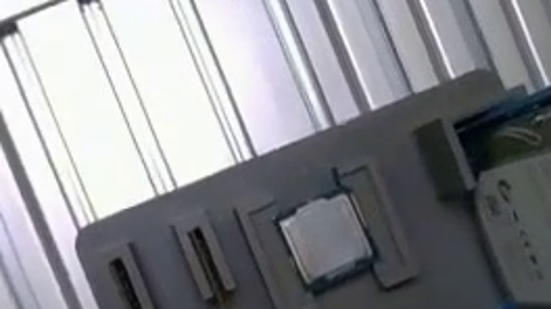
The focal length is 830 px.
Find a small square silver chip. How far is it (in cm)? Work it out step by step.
Pixel: (326, 236)
Opposite edges: (311, 203), (342, 274)
Size in the image = sqrt((342 - 311)^2 + (274 - 203)^2) = 77 px
Actual size: about 3.4 cm
Depth = focal length * actual size / size in the image = 830 * 3.4 / 77 = 36.6 cm
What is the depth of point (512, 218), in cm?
33.0
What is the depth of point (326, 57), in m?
0.38
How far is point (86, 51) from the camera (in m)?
0.38
